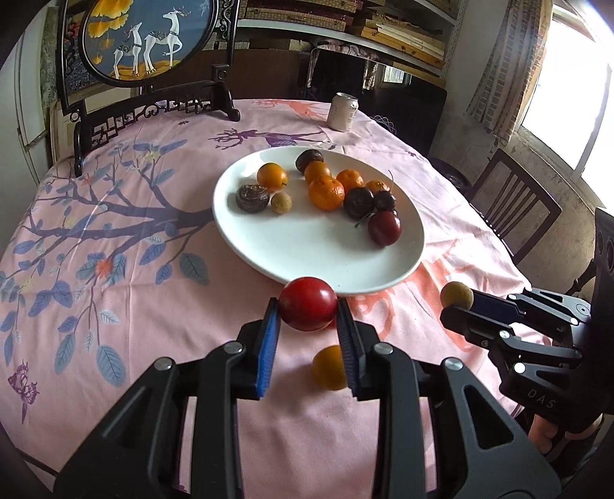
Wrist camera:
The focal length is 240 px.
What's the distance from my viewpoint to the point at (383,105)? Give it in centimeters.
116.4 centimeters
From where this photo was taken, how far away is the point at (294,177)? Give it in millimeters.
330 millimeters
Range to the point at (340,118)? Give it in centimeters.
50.0 centimeters
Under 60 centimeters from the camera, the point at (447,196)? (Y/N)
Y
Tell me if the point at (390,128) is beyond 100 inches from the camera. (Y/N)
N
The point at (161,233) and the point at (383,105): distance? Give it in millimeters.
1374 millimeters
